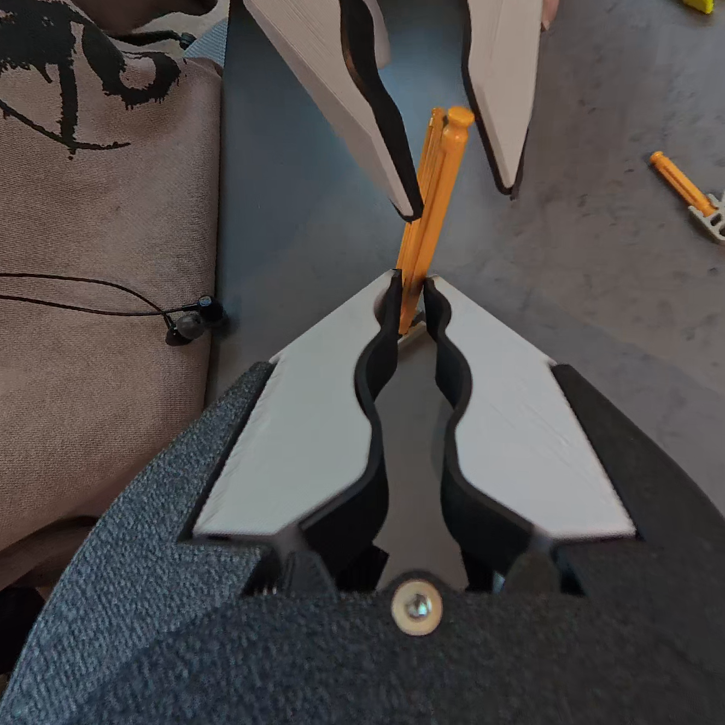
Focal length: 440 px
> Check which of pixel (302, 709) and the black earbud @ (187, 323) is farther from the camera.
the black earbud @ (187, 323)
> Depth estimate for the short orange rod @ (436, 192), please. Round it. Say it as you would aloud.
eleven centimetres
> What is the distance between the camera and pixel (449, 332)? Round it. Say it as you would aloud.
ten centimetres
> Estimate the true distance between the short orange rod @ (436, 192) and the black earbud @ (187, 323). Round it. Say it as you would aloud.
fifteen centimetres
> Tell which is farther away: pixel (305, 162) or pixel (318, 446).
pixel (305, 162)
